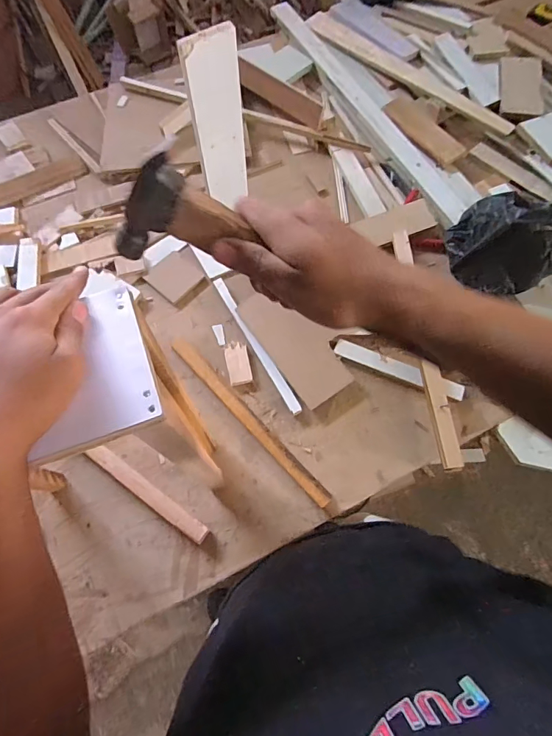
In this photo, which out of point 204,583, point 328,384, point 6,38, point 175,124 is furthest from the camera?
point 6,38

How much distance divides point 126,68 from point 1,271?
1.830m

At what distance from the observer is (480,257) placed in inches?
33.62

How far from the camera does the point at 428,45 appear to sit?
1.125 meters

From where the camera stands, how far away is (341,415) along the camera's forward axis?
807 millimetres

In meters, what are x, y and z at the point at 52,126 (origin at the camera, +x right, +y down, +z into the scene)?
(-0.543, -0.588, 1.053)

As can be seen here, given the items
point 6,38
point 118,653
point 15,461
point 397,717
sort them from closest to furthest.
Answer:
point 397,717, point 15,461, point 118,653, point 6,38

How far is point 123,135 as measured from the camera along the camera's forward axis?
1.034m

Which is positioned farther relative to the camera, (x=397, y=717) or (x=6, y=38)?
(x=6, y=38)

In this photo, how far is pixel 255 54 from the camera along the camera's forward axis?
1.205 metres

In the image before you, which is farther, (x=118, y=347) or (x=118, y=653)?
(x=118, y=653)

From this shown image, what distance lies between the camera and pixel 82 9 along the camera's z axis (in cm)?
212.3

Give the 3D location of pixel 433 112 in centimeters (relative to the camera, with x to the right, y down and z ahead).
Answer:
(38.5, -62.4, 106.0)

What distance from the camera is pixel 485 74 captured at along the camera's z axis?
3.576 feet

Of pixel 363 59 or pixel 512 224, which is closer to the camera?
pixel 512 224

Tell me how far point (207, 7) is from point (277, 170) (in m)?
1.927

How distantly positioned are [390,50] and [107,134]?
0.765 metres

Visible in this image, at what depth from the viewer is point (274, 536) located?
73.8 centimetres

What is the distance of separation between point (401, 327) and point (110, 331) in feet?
0.720

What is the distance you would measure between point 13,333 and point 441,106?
1.137 m

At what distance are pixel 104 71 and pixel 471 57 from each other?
189.3 cm

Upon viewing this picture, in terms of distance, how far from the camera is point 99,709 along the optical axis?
1200 millimetres

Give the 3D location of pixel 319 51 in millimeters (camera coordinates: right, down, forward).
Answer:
(116, -840, 1150)
